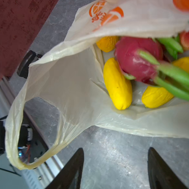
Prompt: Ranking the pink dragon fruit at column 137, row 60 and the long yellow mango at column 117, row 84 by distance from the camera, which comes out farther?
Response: The long yellow mango.

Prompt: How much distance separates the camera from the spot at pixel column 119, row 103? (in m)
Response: 0.225 meters.

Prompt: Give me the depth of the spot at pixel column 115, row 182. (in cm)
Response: 24.3 centimeters.

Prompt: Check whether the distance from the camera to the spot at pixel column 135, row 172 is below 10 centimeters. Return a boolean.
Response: False

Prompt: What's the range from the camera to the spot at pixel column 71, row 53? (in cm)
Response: 12.6 centimeters.

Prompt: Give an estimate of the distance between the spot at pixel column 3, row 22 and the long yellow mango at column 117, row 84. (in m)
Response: 0.512 meters.

